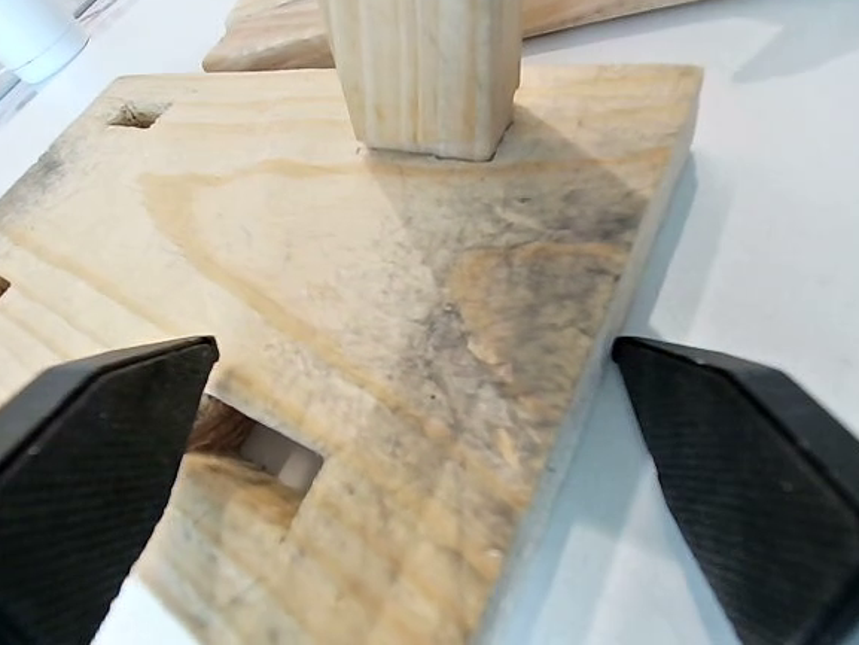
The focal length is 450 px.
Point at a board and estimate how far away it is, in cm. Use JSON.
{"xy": [416, 313], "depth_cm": 9.1}
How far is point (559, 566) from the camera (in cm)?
8.7
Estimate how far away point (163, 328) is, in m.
0.114
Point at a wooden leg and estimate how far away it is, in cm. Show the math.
Pixel: (419, 3)
Edge pixels: (332, 45), (520, 45)
Apparent size = 520 - 332 = 188 px
Actual size ≈ 4.2 cm
Depth = focal length * actual size / apparent size = 450 * 4.2 / 188 = 10.1 cm
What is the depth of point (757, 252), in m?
0.105
